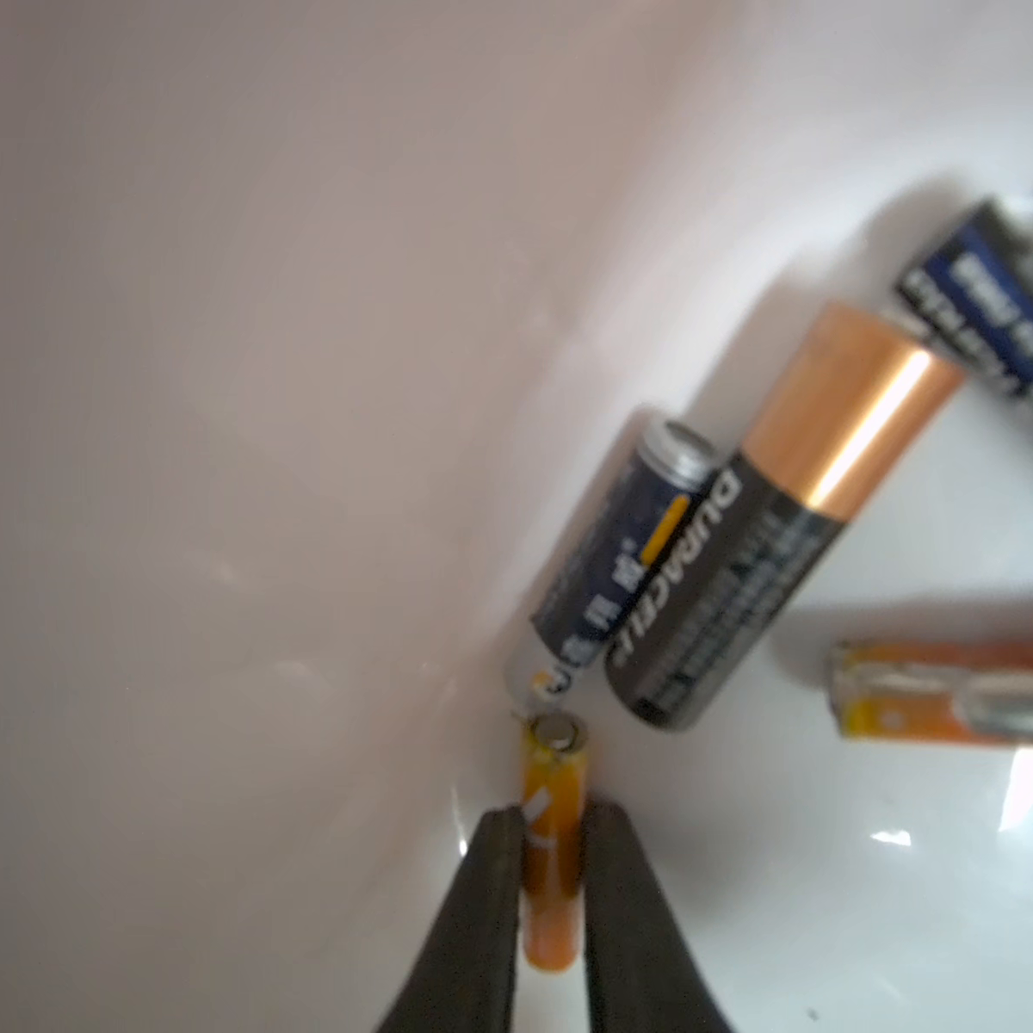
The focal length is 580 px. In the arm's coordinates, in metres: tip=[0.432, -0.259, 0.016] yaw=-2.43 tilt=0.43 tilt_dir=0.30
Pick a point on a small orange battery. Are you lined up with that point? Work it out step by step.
Small orange battery: at (553, 864)
Going straight down, the gripper lands at: (546, 837)
Gap right in the image ≈ 0.005 m
Gap up in the image ≈ 0.005 m, after correcting for the viewing angle (in raw pixels, the point is below the landing spot)
Image right, in the arm's axes = (cos(yaw), sin(yaw)) = (cos(-2.43), sin(-2.43)) = (-0.757, -0.653)
Image up, in the arm's axes = (-sin(yaw), cos(yaw)) = (0.653, -0.757)
Move = gap right * image right + gap up * image up = 0.005 * (-0.757, -0.653) + 0.005 * (0.653, -0.757) = (-0.001, -0.007) m
Goal = tip + move = (0.432, -0.259) + (-0.001, -0.007) = (0.431, -0.266) m
Distance to move = sqrt((-0.001)^2 + (-0.007)^2) = 0.007 m
Lined up (within 0.02 m)? 0.007 < 0.02, so yes
